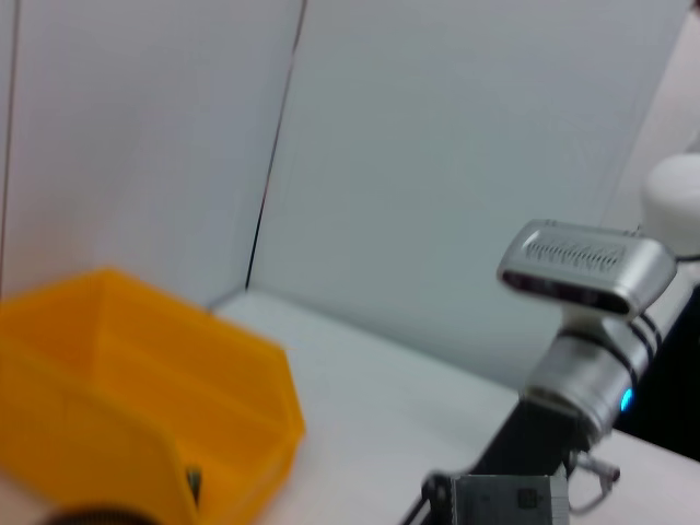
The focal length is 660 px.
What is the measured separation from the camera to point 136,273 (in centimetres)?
66.4

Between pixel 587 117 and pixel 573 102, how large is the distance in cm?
2.3

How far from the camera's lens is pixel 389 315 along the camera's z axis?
87.3 cm

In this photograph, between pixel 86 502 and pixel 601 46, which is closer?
pixel 86 502

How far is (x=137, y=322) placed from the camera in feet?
1.90

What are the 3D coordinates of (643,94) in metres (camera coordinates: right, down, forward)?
(0.317, -0.180, 0.708)

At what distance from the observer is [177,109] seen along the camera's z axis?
2.040ft

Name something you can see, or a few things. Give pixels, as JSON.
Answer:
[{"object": "yellow bin", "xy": [132, 406]}]

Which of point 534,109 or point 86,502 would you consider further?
point 534,109

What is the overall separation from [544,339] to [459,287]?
119 mm

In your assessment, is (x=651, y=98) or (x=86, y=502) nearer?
(x=86, y=502)

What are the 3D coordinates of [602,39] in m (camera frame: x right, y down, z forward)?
(0.269, -0.234, 0.697)

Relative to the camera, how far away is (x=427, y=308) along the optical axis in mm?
854

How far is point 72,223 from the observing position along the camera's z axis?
55.2 cm

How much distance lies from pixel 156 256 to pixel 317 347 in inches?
8.96

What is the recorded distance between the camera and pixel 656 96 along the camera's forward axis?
0.71 m

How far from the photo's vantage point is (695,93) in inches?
28.30

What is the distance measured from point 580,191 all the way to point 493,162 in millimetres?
101
